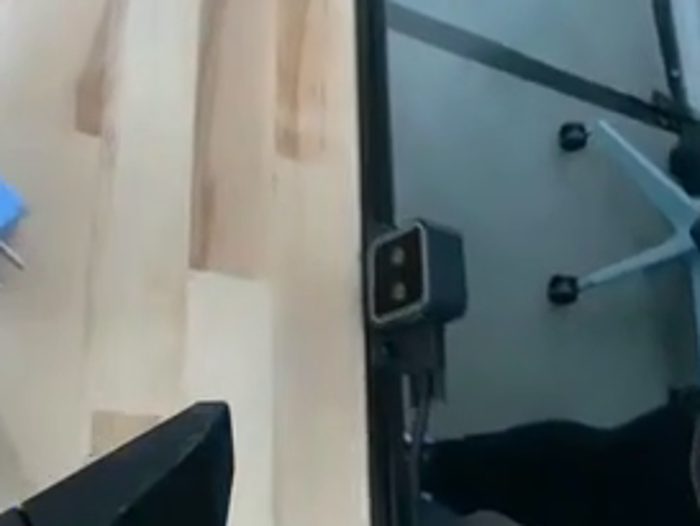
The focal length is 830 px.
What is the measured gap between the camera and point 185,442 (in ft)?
0.299

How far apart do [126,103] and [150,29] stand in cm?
4.5

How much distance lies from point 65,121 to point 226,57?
96 millimetres

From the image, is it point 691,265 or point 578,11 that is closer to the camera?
point 691,265

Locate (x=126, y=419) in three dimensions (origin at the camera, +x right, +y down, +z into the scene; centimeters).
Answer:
(-9.4, 6.6, 35.2)

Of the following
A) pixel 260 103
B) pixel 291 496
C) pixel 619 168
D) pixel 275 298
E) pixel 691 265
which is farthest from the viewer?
pixel 619 168

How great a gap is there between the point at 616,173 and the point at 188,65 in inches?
65.02

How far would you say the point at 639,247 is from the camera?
187.1 cm

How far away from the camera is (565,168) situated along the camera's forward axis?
183.0cm

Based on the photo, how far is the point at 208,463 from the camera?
3.66 inches

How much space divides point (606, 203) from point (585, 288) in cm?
29.4

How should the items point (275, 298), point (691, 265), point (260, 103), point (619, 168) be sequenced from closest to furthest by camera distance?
point (275, 298)
point (260, 103)
point (691, 265)
point (619, 168)

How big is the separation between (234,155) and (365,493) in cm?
17.9

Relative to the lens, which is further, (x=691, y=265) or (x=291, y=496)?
(x=691, y=265)

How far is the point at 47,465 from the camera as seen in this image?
33.0 centimetres

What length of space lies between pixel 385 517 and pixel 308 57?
0.251 metres

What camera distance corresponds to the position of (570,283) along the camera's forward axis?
1.667 metres

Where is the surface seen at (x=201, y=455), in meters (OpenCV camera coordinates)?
(-0.016, 0.021, 0.091)

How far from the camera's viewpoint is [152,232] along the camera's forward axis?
1.271ft

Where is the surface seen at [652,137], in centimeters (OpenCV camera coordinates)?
(74.9, -30.9, 204.3)

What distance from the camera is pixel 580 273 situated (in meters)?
1.741

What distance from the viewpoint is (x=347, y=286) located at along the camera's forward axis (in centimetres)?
43.2

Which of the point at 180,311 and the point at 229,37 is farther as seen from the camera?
the point at 229,37
